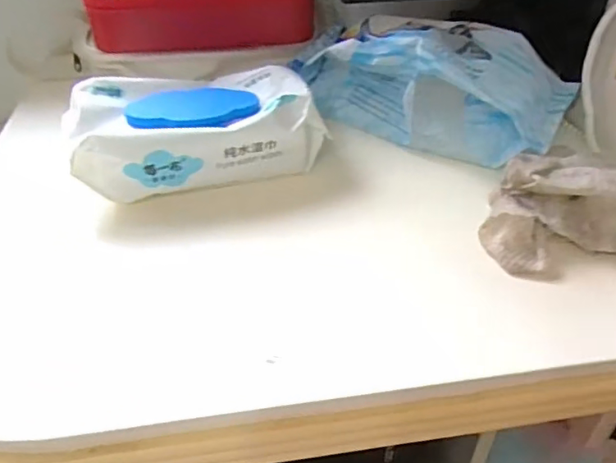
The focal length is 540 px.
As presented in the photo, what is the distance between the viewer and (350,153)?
0.443 m

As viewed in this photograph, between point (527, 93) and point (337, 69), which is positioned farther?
point (337, 69)

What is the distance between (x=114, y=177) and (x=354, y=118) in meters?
0.209

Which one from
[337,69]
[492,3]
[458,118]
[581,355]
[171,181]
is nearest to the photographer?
[581,355]

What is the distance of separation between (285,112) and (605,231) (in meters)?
0.231

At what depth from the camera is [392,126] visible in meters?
0.453

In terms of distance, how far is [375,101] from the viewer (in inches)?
18.37

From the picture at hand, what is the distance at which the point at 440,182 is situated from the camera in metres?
0.404

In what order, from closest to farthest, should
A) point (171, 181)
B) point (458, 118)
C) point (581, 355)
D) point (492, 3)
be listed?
point (581, 355) < point (171, 181) < point (458, 118) < point (492, 3)

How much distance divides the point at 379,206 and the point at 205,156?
127mm

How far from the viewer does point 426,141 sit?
43.7cm

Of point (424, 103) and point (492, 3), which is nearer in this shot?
point (424, 103)

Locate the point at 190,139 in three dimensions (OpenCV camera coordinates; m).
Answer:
(-0.078, -0.061, 0.370)

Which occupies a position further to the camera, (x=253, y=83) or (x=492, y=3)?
(x=492, y=3)

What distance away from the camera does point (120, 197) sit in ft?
1.274

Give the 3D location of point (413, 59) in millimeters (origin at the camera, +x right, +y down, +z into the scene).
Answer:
(81, -131, 415)

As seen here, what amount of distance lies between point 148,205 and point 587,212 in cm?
30.0

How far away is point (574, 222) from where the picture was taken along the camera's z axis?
34.5 cm

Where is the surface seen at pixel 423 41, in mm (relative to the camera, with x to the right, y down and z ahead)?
(89, -145, 415)

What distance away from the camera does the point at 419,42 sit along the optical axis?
1.364ft

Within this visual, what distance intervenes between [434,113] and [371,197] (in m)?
0.090

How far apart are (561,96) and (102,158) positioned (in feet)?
1.150

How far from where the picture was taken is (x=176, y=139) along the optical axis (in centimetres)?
36.5
